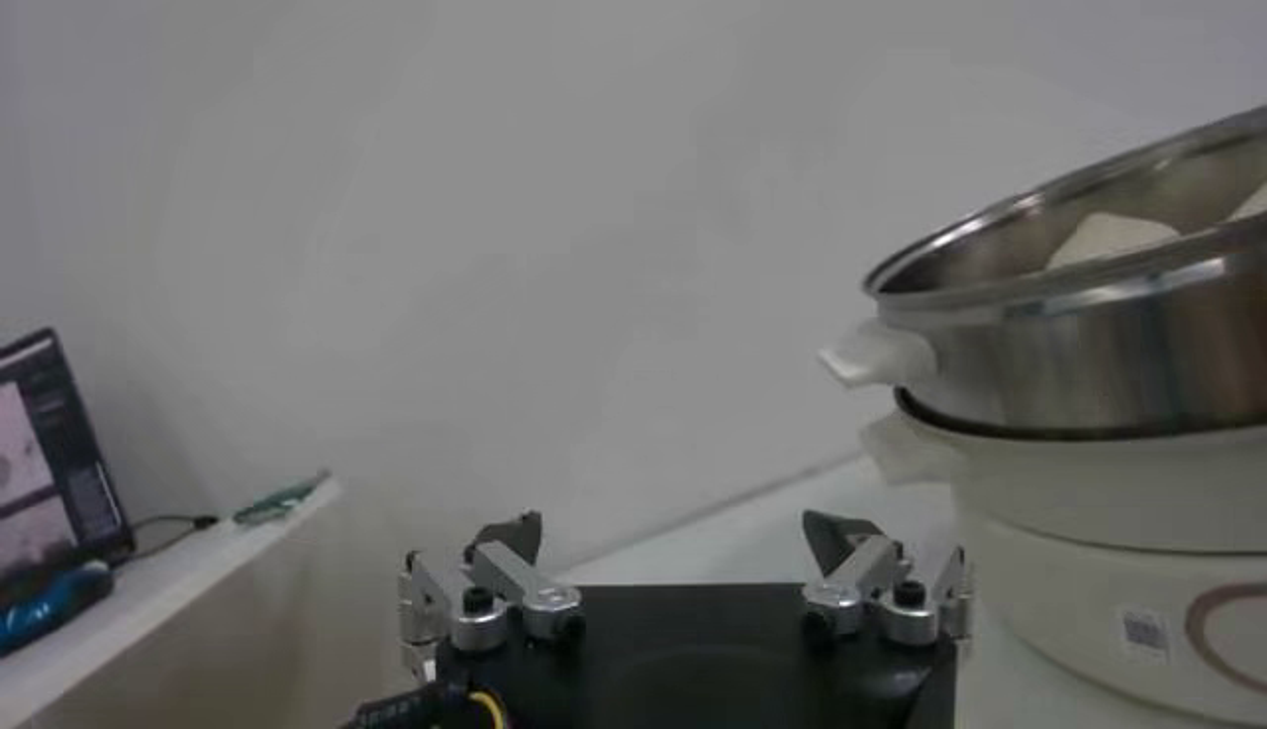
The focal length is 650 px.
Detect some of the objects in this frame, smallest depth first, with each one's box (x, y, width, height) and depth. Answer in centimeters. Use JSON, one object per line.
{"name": "white electric cooker", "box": [824, 107, 443, 620], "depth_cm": 25.2}
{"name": "stainless steel steamer pot", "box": [824, 107, 443, 333], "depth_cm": 28.6}
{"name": "black laptop", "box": [0, 329, 135, 277], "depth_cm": 67.2}

